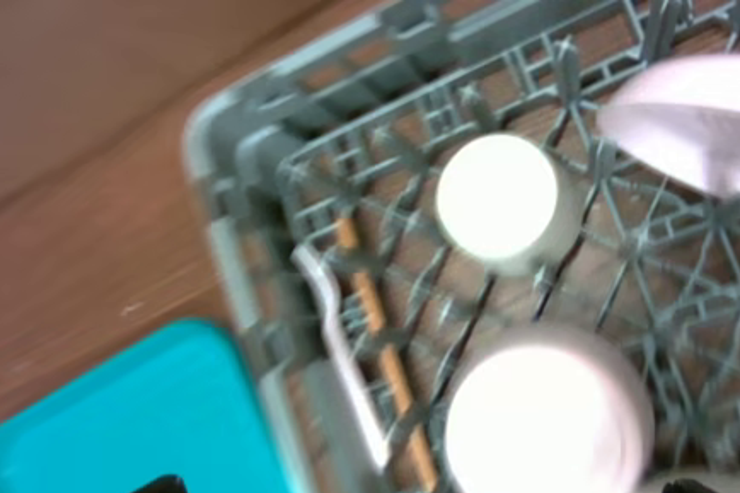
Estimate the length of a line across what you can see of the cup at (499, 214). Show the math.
Physical span ≈ 5.9 cm
Edges: (462, 252), (554, 160)
Apparent span = √((554 - 462)² + (252 - 160)²) = 130 px
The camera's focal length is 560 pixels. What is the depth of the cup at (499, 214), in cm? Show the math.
Distance = focal length · physical span / apparent span = 560 · 5.9 / 130 = 25.4 cm
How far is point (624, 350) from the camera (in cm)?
34.3
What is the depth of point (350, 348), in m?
0.377
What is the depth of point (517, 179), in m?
0.256
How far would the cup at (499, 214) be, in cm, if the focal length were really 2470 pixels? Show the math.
Distance = focal length · physical span / apparent span = 2470 · 5.9 / 130 = 112.1 cm
